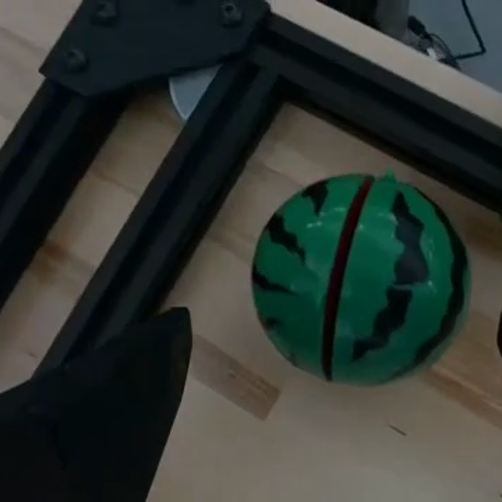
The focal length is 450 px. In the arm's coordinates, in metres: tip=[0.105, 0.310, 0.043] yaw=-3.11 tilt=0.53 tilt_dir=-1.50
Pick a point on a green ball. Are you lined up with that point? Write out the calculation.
Green ball: pixel (361, 276)
Where the gripper would land: (348, 333)
Offset right in the image ~ 0.003 m
Offset up in the image ~ 0.013 m
Image right, in the arm's axes = (cos(yaw), sin(yaw)) = (cos(-3.11), sin(-3.11)) = (-1.000, -0.032)
Image up, in the arm's axes = (-sin(yaw), cos(yaw)) = (0.032, -1.000)
Move = offset right * image right + offset up * image up = 0.003 * (-1.000, -0.032) + 0.013 * (0.032, -1.000) = (-0.003, -0.013) m
Target = tip + move = (0.105, 0.310) + (-0.003, -0.013) = (0.102, 0.297) m
Distance to move = sqrt((-0.003)**2 + (-0.013)**2) = 0.013 m
Lined up (within 0.02 m)? 0.013 < 0.02, so yes
